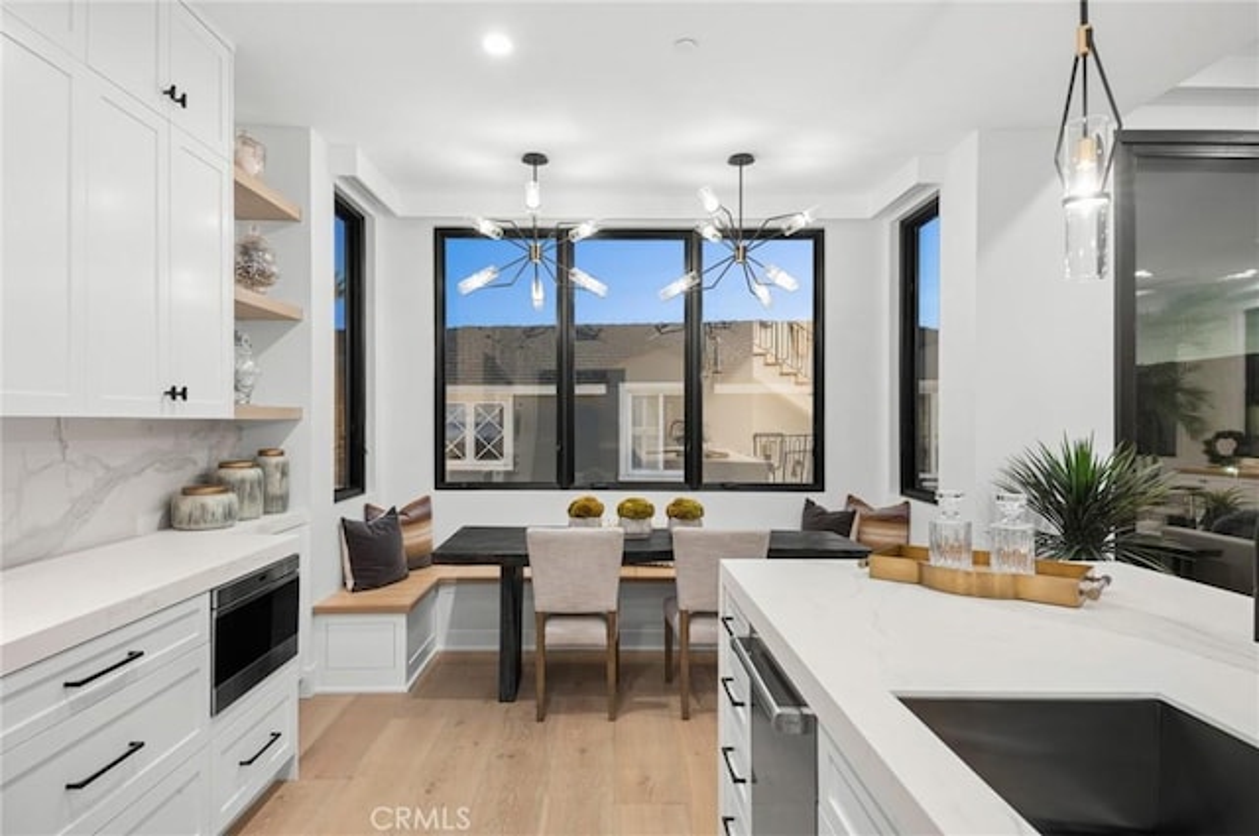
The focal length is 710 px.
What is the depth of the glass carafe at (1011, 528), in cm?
158.9
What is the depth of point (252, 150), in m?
2.961
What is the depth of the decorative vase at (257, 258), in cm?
304.7
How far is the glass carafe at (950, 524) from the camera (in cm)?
165.2
